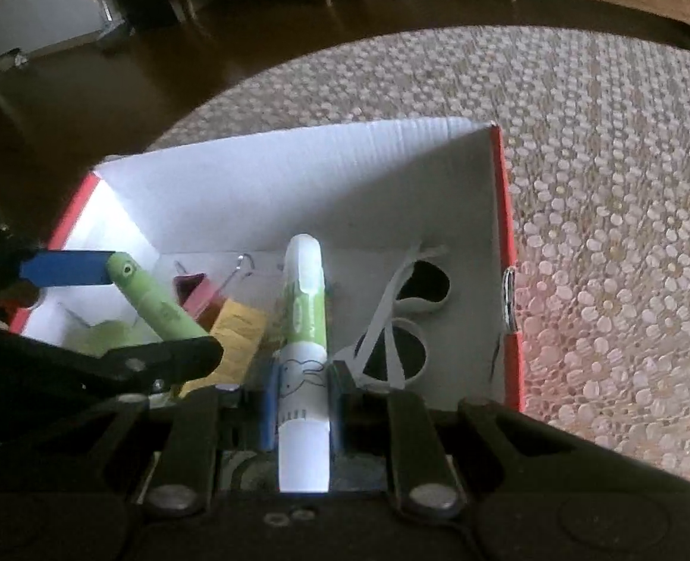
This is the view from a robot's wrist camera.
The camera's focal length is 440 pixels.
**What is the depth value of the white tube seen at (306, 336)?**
14.7 cm.

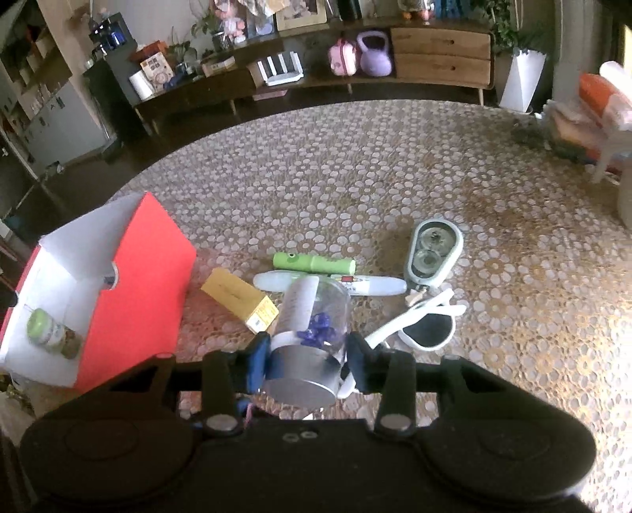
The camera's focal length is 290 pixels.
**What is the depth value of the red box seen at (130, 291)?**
22.6 cm.

